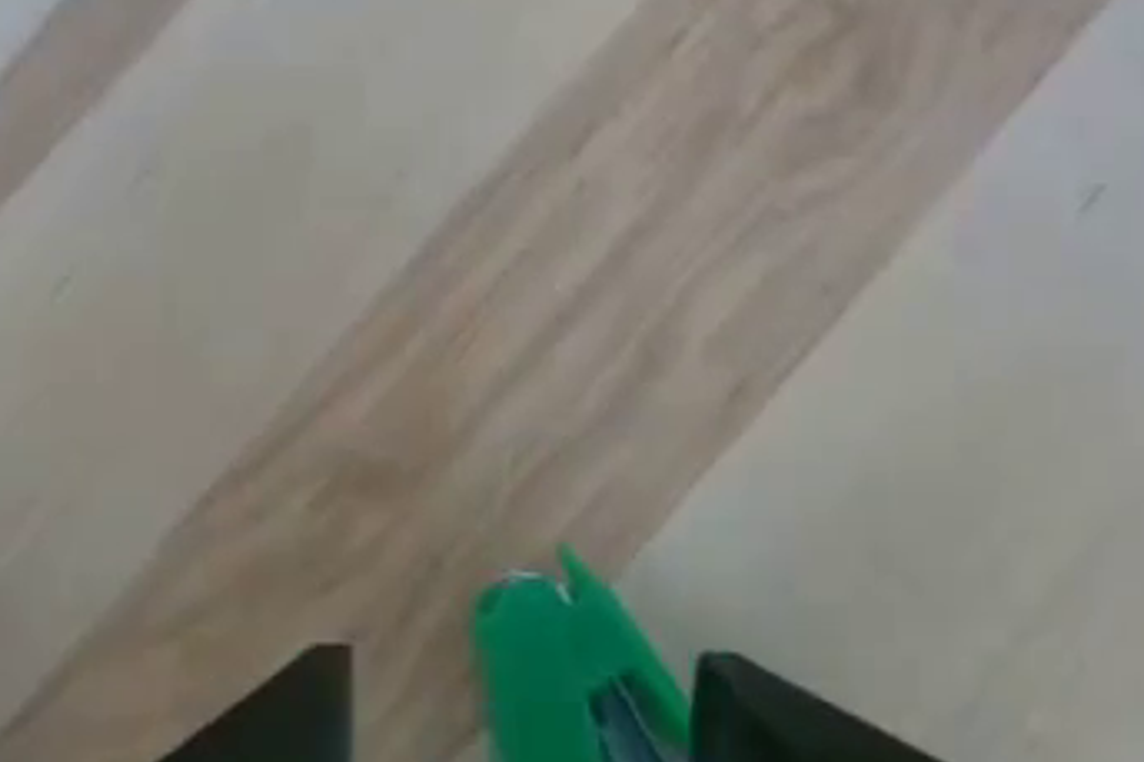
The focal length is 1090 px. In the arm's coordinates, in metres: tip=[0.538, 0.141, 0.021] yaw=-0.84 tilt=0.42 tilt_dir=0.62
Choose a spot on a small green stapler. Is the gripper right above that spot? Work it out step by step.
Small green stapler: pixel (573, 740)
Spot straight below the gripper: (497, 668)
Error right in the image ≈ 0.010 m
Error up in the image ≈ -0.009 m
Image right, in the arm's axes = (cos(yaw), sin(yaw)) = (cos(-0.84), sin(-0.84)) = (0.667, -0.745)
Image up, in the arm's axes = (-sin(yaw), cos(yaw)) = (0.745, 0.667)
Move = error right * image right + error up * image up = 0.010 * (0.667, -0.745) + (-0.009) * (0.745, 0.667) = (0.000, -0.013) m
New position = tip + move = (0.538, 0.141) + (0.000, -0.013) = (0.538, 0.128) m
Distance to move = sqrt(0.000^2 + (-0.013)^2) = 0.013 m
Lined up (within 0.02 m)? 0.013 < 0.02, so yes
